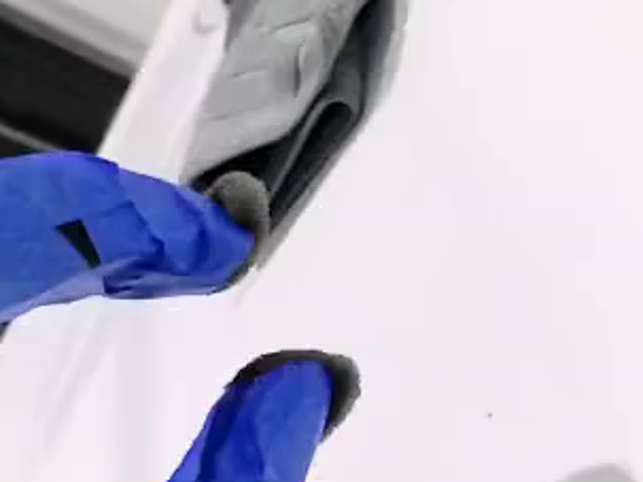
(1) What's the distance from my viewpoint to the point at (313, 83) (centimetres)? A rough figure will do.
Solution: 32
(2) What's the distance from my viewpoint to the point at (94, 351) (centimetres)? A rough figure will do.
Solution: 54
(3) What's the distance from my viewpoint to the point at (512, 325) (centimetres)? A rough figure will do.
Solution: 20
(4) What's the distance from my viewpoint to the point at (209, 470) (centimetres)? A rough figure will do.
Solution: 11
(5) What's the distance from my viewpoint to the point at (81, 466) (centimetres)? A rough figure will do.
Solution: 47
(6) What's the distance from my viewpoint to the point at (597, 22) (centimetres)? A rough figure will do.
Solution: 21
